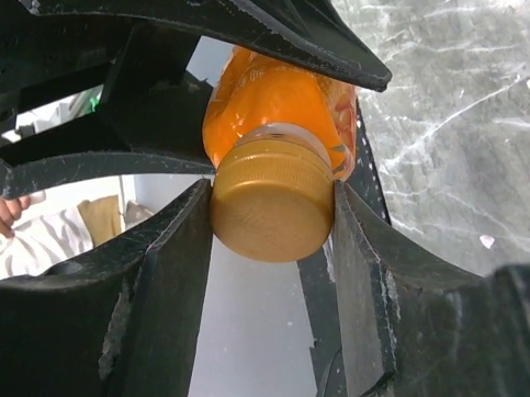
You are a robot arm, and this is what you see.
Gripper aimed at the stubby orange plastic bottle, within 0.9 centimeters?

No

Is the gap between the fingertips and the cap smaller than 4 centimeters?

Yes

Approach-axis distance from fingertips to the stubby orange plastic bottle, please. (Unit: centimetres) Roughly is fine.

About 1 centimeter

